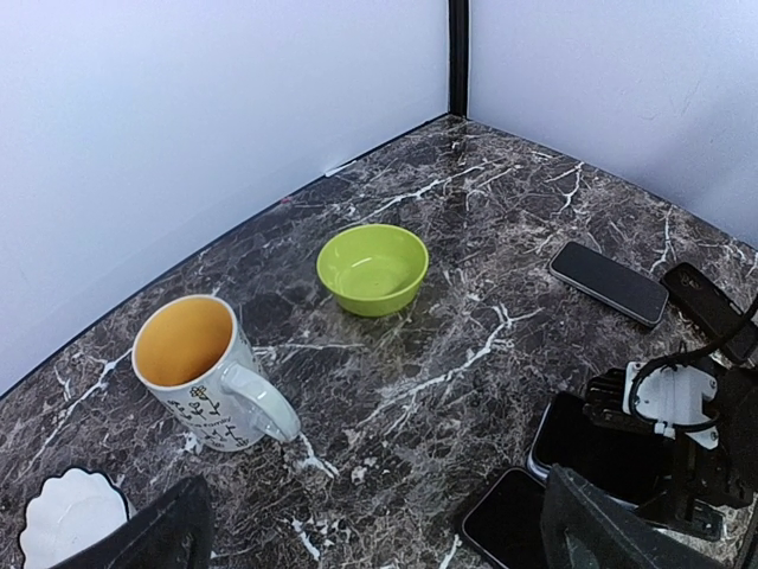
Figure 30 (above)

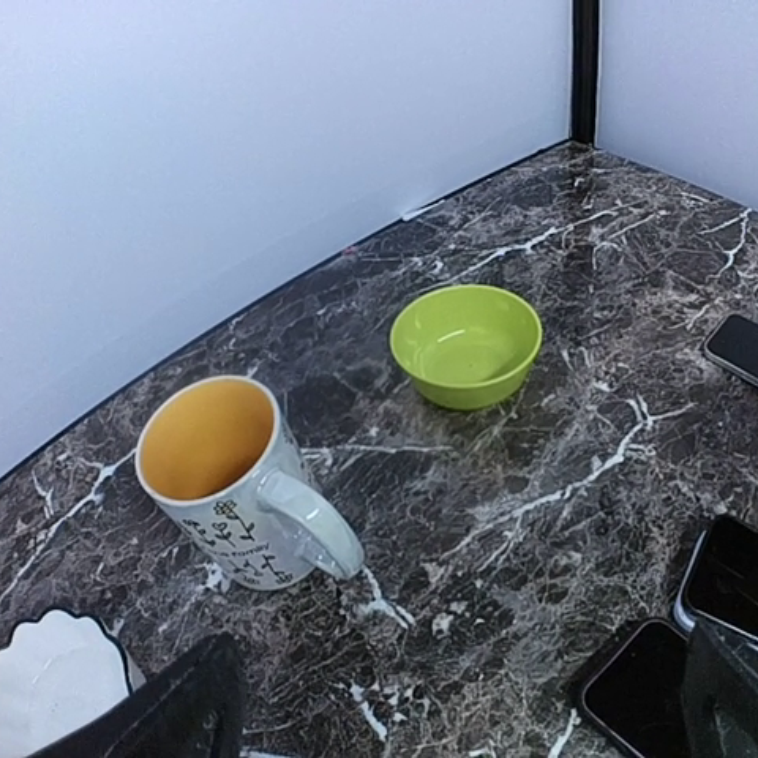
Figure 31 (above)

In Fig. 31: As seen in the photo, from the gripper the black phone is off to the right.
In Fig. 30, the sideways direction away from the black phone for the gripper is left.
